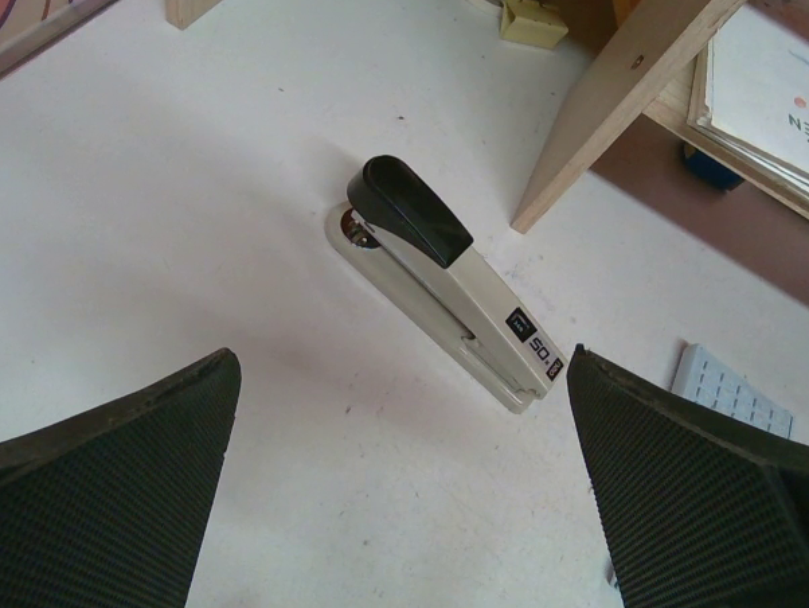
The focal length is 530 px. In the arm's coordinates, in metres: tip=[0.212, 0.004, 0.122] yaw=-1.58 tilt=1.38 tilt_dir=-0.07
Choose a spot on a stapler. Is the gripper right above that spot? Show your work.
Stapler: at (395, 230)
Going straight down, the gripper lands at: (323, 445)
Error right in the picture ≈ 0.019 m
Error up in the picture ≈ 0.094 m
Picture right, in the arm's axes = (cos(yaw), sin(yaw)) = (cos(-1.58), sin(-1.58)) = (-0.009, -1.000)
Picture up, in the arm's axes = (-sin(yaw), cos(yaw)) = (1.000, -0.009)
Move = error right * picture right + error up * picture up = 0.019 * (-0.009, -1.000) + 0.094 * (1.000, -0.009) = (0.094, -0.020) m
Target = tip + move = (0.212, 0.004) + (0.094, -0.020) = (0.306, -0.016) m
Distance to move = sqrt(0.094^2 + (-0.020)^2) = 0.096 m
Lined up (within 0.02 m)? 0.096 >= 0.02, so no
